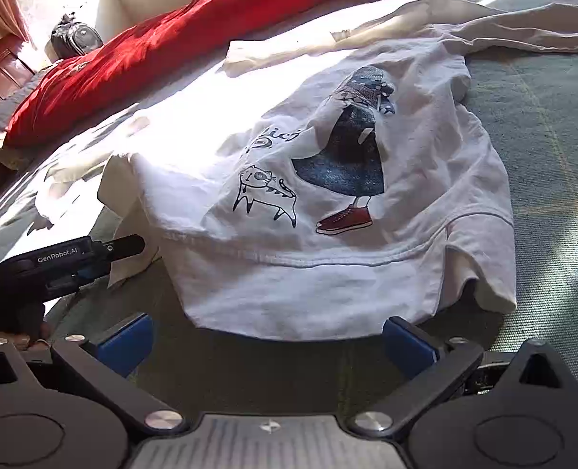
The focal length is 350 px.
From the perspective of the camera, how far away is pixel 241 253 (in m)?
0.229

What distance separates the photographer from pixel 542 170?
20.1 centimetres

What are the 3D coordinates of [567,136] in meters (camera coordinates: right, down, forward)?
(0.218, -0.075, 0.206)

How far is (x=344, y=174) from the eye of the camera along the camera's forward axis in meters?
0.260

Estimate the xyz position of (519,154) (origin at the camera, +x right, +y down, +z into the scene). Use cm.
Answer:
(17.1, -5.9, 21.7)

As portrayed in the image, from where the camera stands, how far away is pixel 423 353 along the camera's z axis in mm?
99

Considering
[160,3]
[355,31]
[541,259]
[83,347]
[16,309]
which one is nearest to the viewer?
[83,347]

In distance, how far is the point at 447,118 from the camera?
0.238 meters

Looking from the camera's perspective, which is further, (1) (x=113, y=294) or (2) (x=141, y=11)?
(2) (x=141, y=11)

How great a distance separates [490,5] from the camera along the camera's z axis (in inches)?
15.17

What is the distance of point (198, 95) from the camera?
54.9 centimetres

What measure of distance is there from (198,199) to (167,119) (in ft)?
1.131

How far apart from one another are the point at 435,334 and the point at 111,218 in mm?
383

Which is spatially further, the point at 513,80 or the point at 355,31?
the point at 355,31

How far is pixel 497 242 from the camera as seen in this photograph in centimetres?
16.2

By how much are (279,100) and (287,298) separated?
0.894 feet

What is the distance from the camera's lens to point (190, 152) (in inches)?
16.09

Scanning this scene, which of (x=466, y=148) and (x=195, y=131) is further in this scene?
(x=195, y=131)

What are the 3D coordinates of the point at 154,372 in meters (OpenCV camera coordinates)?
(-0.097, 0.100, 0.231)

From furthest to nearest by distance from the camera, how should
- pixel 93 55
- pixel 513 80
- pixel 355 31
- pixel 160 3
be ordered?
pixel 160 3, pixel 93 55, pixel 355 31, pixel 513 80

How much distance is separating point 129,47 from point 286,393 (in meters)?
1.104

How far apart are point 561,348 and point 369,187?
0.166 metres

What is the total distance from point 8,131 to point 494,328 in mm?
1570
